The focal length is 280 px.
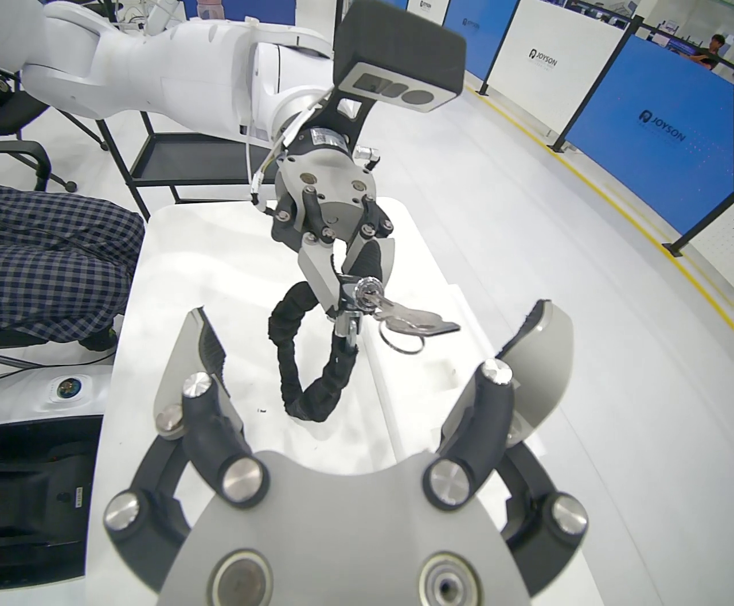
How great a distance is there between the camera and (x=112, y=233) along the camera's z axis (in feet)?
2.13

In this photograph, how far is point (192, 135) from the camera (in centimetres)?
115.3

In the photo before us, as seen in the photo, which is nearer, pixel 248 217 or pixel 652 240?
pixel 248 217

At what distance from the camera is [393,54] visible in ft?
0.43

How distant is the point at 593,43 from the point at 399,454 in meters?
3.71

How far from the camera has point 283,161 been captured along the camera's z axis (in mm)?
207

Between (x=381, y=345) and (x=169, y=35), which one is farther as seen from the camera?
(x=381, y=345)

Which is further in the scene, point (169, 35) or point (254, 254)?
point (254, 254)

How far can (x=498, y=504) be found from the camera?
13.86 inches

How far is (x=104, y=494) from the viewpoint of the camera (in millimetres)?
298

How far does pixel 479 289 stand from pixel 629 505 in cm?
104.9

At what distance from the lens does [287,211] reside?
190 millimetres

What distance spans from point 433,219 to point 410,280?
1.32 m

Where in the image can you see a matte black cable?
[324,392]

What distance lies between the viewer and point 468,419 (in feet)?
0.24

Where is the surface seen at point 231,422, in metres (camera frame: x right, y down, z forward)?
(-0.035, 0.038, 0.073)

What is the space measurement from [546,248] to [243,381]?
2.00 meters

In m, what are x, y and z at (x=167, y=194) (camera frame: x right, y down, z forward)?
(-1.062, -0.496, 1.487)
